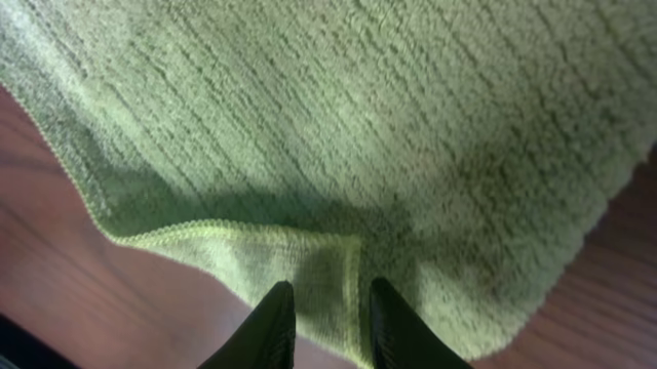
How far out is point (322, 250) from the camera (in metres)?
0.104

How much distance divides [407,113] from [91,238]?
7.30 inches

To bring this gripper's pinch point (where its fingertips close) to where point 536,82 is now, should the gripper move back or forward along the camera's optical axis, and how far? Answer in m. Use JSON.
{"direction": "back", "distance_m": 0.022}

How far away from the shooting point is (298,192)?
110 millimetres

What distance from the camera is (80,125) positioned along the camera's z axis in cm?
13.8

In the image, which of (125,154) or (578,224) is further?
(125,154)

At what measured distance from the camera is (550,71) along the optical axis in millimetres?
71

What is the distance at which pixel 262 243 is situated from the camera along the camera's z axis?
11.2 cm

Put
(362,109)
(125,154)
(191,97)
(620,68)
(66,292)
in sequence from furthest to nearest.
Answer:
1. (66,292)
2. (125,154)
3. (191,97)
4. (362,109)
5. (620,68)

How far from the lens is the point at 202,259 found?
0.414 ft

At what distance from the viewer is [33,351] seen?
0.903 ft

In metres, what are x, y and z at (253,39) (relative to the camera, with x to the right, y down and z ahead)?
(-0.021, -0.042, 0.097)

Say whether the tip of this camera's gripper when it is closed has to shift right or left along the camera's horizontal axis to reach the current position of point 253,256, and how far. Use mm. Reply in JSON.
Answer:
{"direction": "left", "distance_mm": 25}

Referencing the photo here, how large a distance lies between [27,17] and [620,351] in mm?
236

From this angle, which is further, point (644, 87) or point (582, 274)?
point (582, 274)

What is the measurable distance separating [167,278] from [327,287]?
4.15 inches

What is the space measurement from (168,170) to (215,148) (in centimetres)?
2.7

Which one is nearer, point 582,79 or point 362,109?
point 582,79

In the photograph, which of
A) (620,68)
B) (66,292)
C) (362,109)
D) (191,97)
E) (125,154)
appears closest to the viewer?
(620,68)

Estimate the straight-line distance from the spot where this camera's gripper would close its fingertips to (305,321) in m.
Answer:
0.022

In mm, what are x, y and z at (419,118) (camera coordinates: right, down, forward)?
(24, -17, 85)

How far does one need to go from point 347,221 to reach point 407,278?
0.084 ft

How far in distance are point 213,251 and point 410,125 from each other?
0.083m

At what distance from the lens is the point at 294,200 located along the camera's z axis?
0.112 meters

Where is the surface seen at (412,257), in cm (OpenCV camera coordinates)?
(2.6, 2.3, 10.1)

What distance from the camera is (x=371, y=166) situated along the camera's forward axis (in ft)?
0.316

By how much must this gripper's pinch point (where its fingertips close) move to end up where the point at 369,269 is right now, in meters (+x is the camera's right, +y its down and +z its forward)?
(0.014, -0.007, 0.012)
